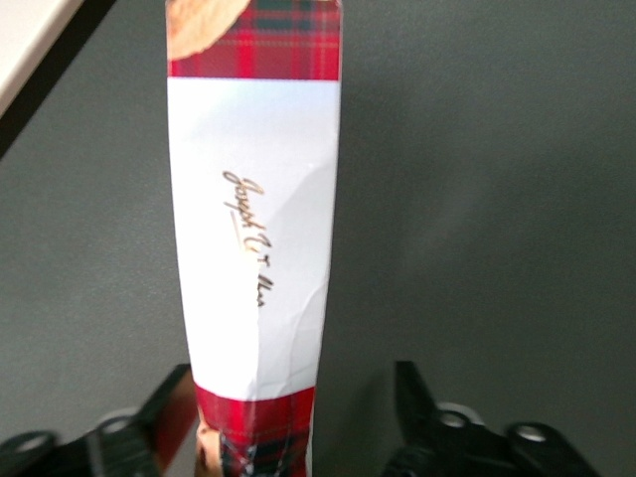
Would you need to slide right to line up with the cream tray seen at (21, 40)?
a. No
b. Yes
a.
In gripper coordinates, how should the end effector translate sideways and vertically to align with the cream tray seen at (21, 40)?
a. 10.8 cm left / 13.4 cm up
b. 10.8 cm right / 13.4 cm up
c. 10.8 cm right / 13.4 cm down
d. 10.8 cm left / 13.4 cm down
a.
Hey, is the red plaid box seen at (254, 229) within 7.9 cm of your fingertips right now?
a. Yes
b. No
b.
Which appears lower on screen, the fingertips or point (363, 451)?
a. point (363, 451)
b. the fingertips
a.
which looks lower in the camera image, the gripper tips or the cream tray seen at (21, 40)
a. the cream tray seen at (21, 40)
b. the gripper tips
b.
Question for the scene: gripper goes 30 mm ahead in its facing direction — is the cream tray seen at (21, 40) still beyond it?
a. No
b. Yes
a.
